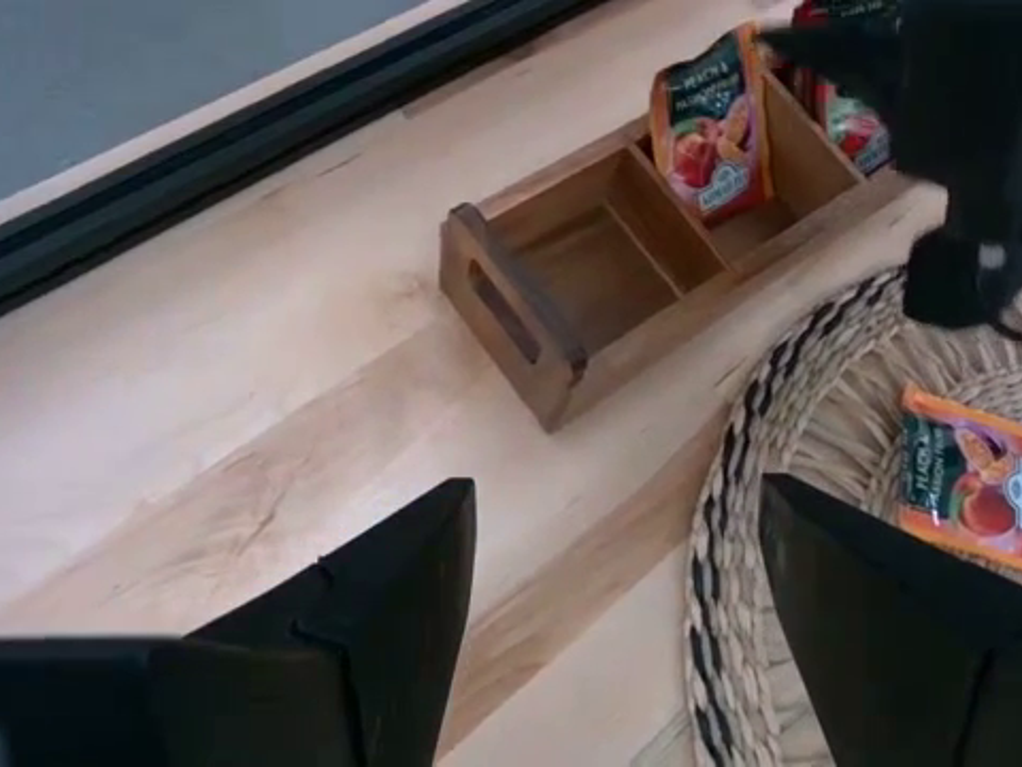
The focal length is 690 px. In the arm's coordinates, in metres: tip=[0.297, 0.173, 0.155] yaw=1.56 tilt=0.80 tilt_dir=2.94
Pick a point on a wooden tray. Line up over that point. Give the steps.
Wooden tray: at (590, 275)
Going straight down, the gripper lands at: (506, 619)
Offset right in the image ≈ 0.029 m
Offset up in the image ≈ 0.135 m
Image right, in the arm's axes = (cos(yaw), sin(yaw)) = (cos(1.56), sin(1.56)) = (0.011, 1.000)
Image up, in the arm's axes = (-sin(yaw), cos(yaw)) = (-1.000, 0.011)
Move = offset right * image right + offset up * image up = 0.029 * (0.011, 1.000) + 0.135 * (-1.000, 0.011) = (-0.135, 0.030) m
Target = tip + move = (0.297, 0.173) + (-0.135, 0.030) = (0.162, 0.203) m
Distance to move = sqrt((-0.135)^2 + 0.030^2) = 0.138 m
Lined up before moving (within 0.02 m)? 0.138 >= 0.02, so no
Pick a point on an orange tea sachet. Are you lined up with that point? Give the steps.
Orange tea sachet: at (978, 471)
Going straight down, the gripper lands at: (506, 619)
Offset right in the image ≈ 0.193 m
Offset up in the image ≈ 0.060 m
Image right, in the arm's axes = (cos(yaw), sin(yaw)) = (cos(1.56), sin(1.56)) = (0.011, 1.000)
Image up, in the arm's axes = (-sin(yaw), cos(yaw)) = (-1.000, 0.011)
Move = offset right * image right + offset up * image up = 0.193 * (0.011, 1.000) + 0.060 * (-1.000, 0.011) = (-0.058, 0.194) m
Target = tip + move = (0.297, 0.173) + (-0.058, 0.194) = (0.239, 0.367) m
Distance to move = sqrt((-0.058)^2 + 0.194^2) = 0.202 m
Lined up (within 0.02 m)? 0.202 >= 0.02, so no
